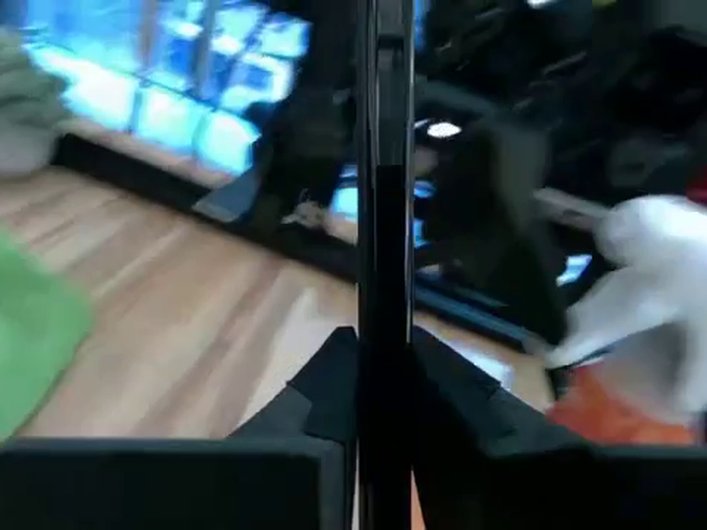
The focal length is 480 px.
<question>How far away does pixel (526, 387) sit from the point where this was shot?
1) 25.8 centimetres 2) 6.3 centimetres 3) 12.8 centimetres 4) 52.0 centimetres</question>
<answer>4) 52.0 centimetres</answer>
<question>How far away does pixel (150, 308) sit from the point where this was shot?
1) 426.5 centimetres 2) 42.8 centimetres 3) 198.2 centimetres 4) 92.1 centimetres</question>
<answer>2) 42.8 centimetres</answer>
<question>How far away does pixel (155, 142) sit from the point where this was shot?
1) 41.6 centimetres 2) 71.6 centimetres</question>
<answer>2) 71.6 centimetres</answer>
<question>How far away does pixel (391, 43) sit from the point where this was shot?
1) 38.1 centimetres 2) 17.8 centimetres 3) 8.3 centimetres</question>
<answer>3) 8.3 centimetres</answer>
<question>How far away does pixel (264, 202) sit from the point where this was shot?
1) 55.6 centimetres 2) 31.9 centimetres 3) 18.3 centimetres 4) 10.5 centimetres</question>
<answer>1) 55.6 centimetres</answer>
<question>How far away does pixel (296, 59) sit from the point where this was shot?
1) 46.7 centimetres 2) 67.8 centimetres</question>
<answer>1) 46.7 centimetres</answer>
